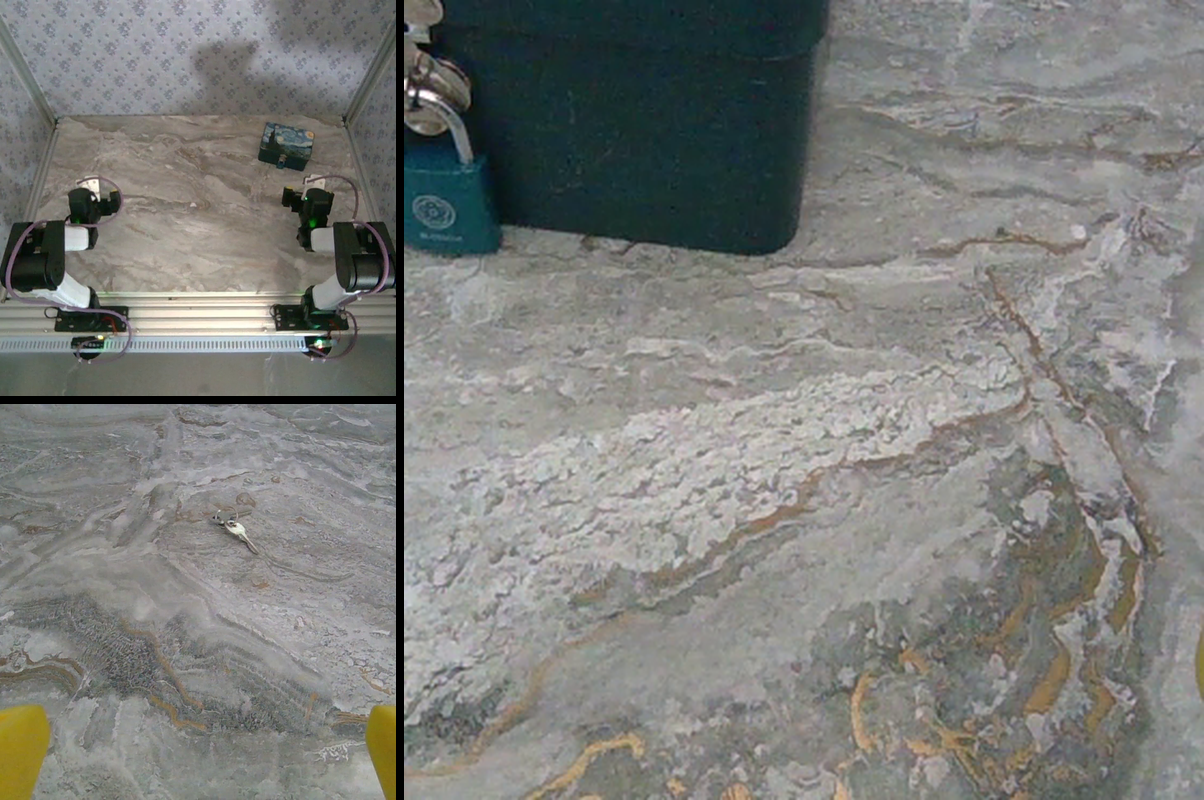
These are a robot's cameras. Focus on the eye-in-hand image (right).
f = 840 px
What move in the plane perpendicular to the gripper's axis makes the tool tip face the dark blue box @ (626, 60) head-on?
A. 3.1 cm right, 4.6 cm up
B. 3.1 cm right, 4.6 cm down
C. 3.1 cm left, 4.6 cm down
D. 3.1 cm left, 4.6 cm up
=> D
What lateral offset do the fingertips have to make up to be aligned with the small teal padlock @ (434, 190)?
A. 8.0 cm right
B. 8.0 cm left
=> B
State the up/down offset of the small teal padlock @ (434, 190) from the gripper's pointing line in the end effector's frame.
=> 1.6 cm up
